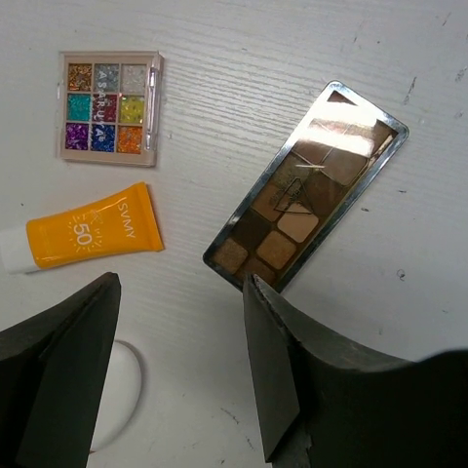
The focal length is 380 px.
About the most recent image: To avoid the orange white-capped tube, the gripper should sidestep right.
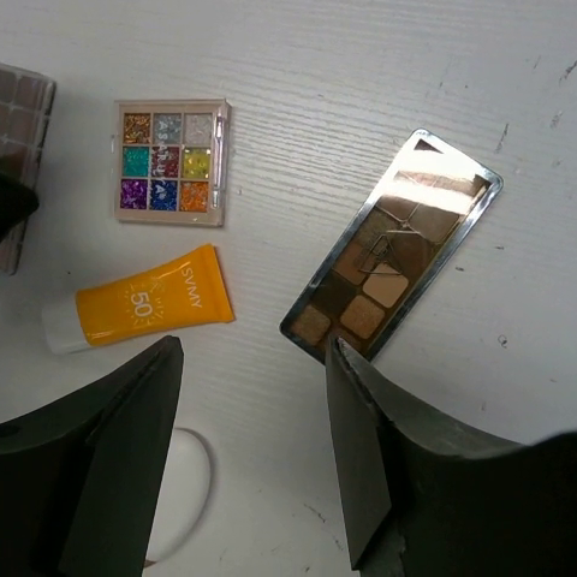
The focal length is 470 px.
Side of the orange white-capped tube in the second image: left.
